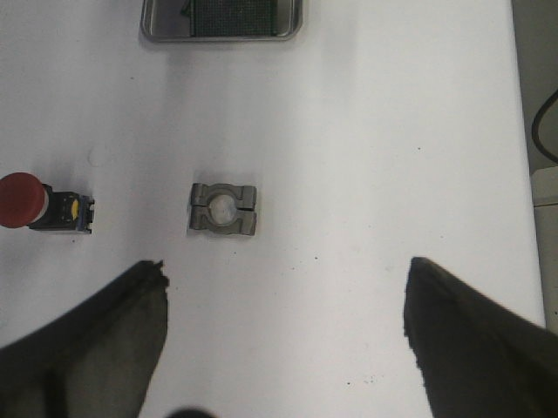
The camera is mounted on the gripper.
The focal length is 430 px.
The spot at column 375, row 88 sits deeper in the scene than the spot at column 411, row 302, by 251 mm.
Measured from the camera, the farther of the spot at column 128, row 272 and the spot at column 44, row 367 is the spot at column 128, row 272.
Looking through the camera, the spot at column 413, row 120 is about 353 mm away.
